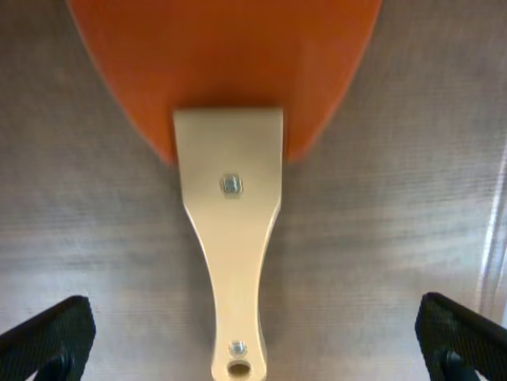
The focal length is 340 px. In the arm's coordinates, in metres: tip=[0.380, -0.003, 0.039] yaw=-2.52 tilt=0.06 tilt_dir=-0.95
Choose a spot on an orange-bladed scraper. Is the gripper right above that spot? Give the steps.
Orange-bladed scraper: pixel (227, 70)
Where the gripper would land: (255, 251)
Offset right in the picture ≈ -0.009 m
Offset up in the picture ≈ 0.061 m
Picture right, in the arm's axes = (cos(yaw), sin(yaw)) = (cos(-2.52), sin(-2.52)) = (-0.813, -0.582)
Picture up, in the arm's axes = (-sin(yaw), cos(yaw)) = (0.582, -0.813)
Move = offset right × picture right + offset up × picture up = -0.009 × (-0.813, -0.582) + 0.061 × (0.582, -0.813) = (0.043, -0.044) m
New position = tip + move = (0.380, -0.003) + (0.043, -0.044) = (0.423, -0.047) m
Distance to move = √(0.043² + (-0.044)²) = 0.062 m
Lined up (within 0.02 m)? 0.062 ≥ 0.02, so no
